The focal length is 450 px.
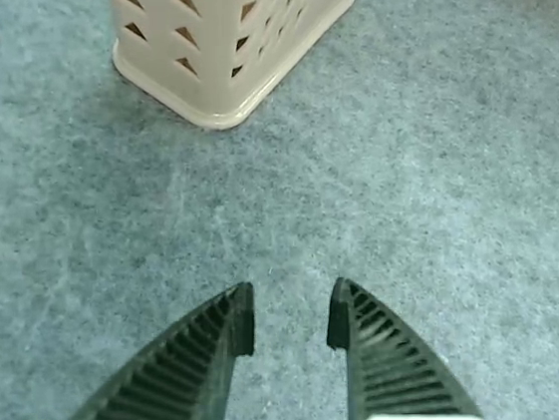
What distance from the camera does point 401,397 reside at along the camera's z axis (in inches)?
3.05

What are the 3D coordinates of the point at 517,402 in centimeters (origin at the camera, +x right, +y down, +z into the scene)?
(9.5, 7.7, 17.9)

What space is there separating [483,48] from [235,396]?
0.241 metres

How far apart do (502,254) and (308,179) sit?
0.317 ft

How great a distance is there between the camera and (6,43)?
207 millimetres

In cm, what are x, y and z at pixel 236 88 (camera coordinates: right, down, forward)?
(-1.9, -5.3, 19.5)

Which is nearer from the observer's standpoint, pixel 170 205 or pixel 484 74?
pixel 170 205

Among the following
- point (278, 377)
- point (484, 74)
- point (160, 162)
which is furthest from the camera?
point (484, 74)

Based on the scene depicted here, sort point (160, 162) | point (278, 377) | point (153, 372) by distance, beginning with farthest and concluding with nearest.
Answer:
point (160, 162), point (278, 377), point (153, 372)

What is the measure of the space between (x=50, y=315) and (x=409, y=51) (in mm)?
222

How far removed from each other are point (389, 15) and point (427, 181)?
0.113 m

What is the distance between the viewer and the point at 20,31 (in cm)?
21.1

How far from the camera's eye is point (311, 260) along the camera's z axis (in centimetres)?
18.8

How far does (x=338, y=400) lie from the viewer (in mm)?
167

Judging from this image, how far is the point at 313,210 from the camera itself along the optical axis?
7.81 inches

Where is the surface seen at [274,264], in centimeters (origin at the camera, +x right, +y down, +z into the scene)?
(-0.2, 2.2, 18.4)

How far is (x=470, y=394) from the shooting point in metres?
0.177

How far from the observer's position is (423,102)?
24.0 cm

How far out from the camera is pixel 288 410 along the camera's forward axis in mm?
163

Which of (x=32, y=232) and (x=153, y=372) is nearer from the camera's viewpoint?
(x=153, y=372)

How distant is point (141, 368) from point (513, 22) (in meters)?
0.305

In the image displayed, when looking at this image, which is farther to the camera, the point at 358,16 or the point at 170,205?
the point at 358,16

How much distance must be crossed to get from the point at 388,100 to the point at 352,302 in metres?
0.156
